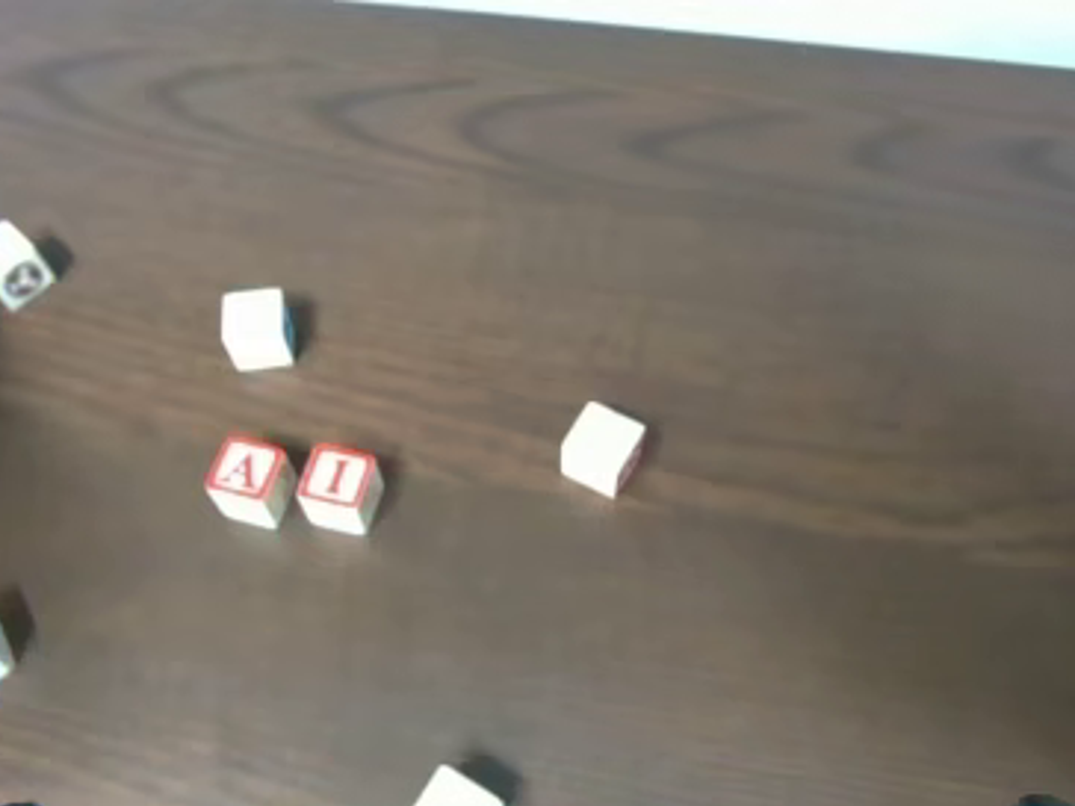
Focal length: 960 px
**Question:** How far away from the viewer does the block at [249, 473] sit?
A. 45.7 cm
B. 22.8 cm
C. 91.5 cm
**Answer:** A.

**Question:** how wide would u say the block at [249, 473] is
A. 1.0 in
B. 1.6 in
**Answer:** B.

